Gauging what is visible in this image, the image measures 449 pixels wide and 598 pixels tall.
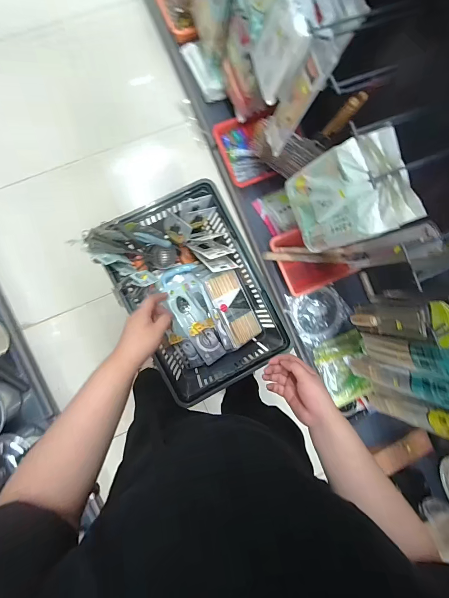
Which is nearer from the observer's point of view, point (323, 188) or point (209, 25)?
point (323, 188)

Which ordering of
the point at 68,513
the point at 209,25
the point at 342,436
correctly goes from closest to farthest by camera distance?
the point at 68,513 < the point at 342,436 < the point at 209,25

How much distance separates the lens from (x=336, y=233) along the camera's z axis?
2.618 feet

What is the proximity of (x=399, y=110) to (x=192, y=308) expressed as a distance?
951 millimetres

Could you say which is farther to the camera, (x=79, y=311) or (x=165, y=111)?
(x=165, y=111)

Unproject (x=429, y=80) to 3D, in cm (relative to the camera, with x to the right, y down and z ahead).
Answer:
(59.7, -63.8, 90.1)

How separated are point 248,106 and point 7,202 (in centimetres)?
108.6

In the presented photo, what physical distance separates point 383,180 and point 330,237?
0.655 feet

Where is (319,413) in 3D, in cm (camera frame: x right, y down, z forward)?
(15.1, 18.2, 49.3)

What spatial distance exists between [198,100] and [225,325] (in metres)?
1.03

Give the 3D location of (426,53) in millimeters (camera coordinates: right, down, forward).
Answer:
(576, -699, 882)

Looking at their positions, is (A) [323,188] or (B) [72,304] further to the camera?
(B) [72,304]

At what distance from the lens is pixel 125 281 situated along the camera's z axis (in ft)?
2.30

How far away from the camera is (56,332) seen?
4.813 feet

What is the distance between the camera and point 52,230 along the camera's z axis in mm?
1476

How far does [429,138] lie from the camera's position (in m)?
0.94

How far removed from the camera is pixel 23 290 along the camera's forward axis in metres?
1.41

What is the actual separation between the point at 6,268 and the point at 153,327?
1.21 m

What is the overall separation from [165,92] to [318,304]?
1381 mm

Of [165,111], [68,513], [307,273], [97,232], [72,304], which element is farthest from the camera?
[165,111]

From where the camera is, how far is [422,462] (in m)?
1.29

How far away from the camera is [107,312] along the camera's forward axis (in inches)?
64.13

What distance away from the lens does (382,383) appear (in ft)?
3.13
